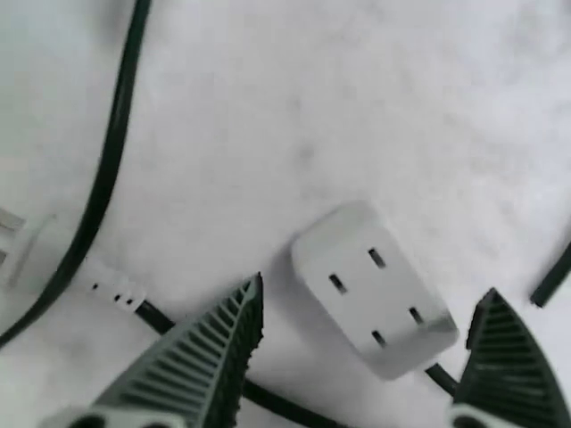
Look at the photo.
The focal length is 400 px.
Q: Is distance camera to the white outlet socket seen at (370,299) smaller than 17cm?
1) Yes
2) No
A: 1) Yes
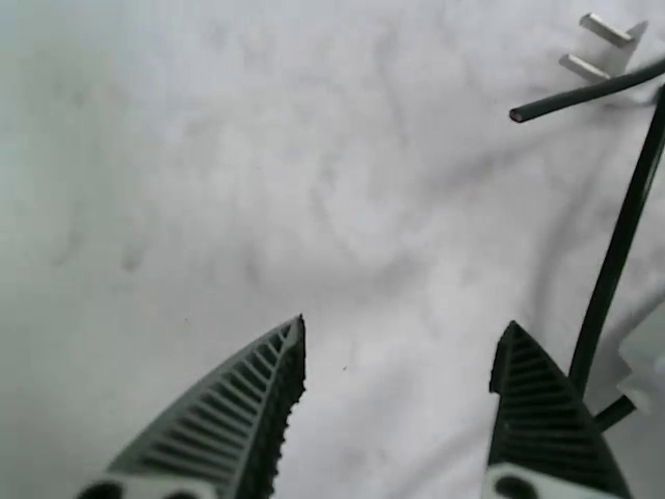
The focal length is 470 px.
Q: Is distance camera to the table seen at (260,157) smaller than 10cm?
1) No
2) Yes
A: 1) No
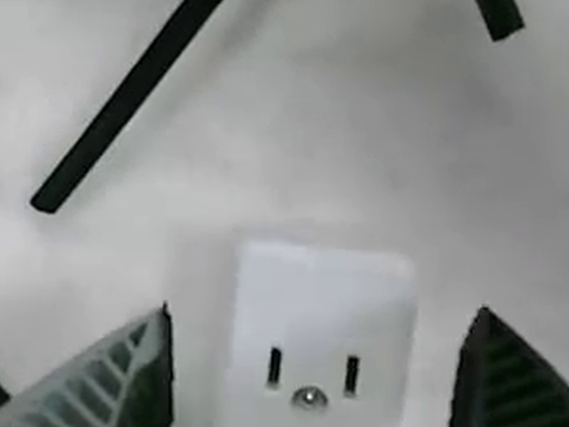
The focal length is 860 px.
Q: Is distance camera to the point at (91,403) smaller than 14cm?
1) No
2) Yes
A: 2) Yes
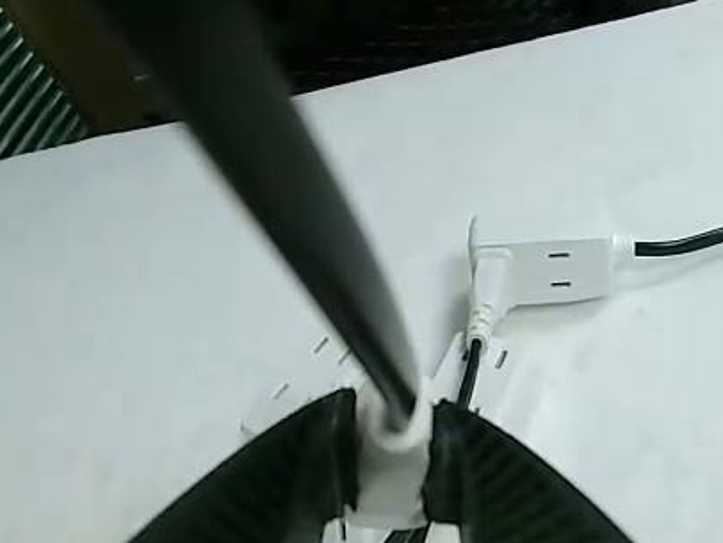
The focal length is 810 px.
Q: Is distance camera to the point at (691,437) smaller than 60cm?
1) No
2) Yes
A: 2) Yes
